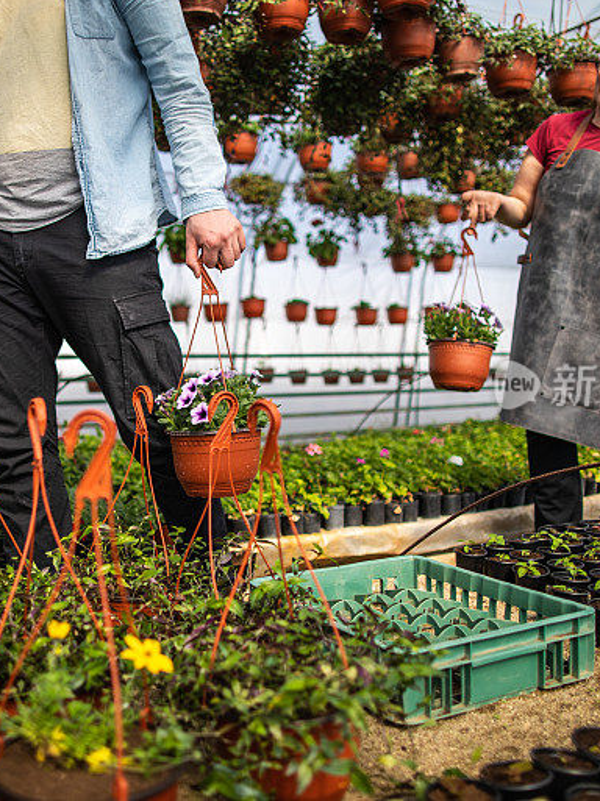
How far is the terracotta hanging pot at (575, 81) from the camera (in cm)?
494.5
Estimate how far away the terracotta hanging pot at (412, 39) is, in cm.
408.2
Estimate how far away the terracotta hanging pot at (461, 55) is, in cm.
435.9
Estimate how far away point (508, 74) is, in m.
4.723
